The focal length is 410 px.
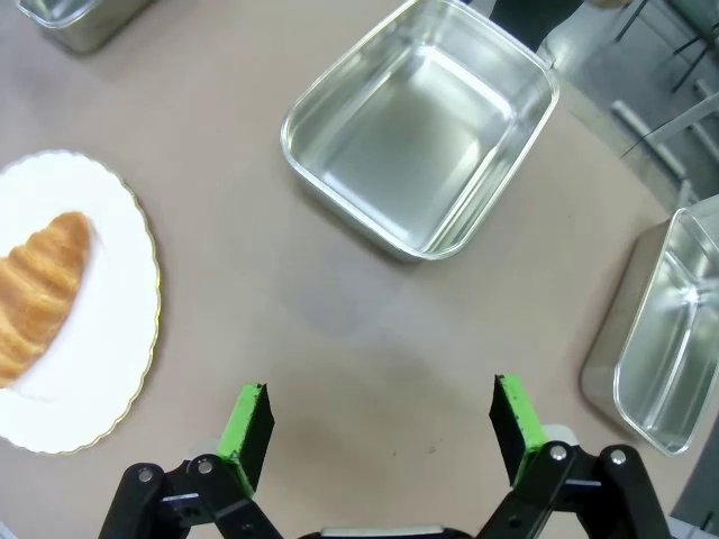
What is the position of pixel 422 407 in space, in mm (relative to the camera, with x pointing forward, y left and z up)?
(262, -42, -87)

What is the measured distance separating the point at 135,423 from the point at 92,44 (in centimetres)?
30.8

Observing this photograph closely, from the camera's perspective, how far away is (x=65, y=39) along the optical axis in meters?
0.231

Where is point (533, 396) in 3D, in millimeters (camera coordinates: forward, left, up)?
(273, -128, -88)

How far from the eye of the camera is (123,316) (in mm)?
233

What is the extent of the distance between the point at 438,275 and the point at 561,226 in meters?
0.114

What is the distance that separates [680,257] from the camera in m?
0.298

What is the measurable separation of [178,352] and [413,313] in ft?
0.524

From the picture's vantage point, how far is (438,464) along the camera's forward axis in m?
0.258

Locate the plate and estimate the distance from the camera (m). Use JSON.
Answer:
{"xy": [107, 338], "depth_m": 0.231}

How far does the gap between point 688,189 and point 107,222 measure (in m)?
2.108

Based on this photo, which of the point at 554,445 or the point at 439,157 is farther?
the point at 439,157

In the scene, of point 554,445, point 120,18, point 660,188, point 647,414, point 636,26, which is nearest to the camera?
point 554,445

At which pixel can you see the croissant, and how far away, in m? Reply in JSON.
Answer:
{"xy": [39, 292], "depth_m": 0.204}

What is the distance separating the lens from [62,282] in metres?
0.216

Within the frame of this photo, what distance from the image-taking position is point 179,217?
10.12 inches

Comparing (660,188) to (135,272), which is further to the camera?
(660,188)

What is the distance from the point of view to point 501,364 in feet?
0.895

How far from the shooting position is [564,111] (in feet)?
1.020
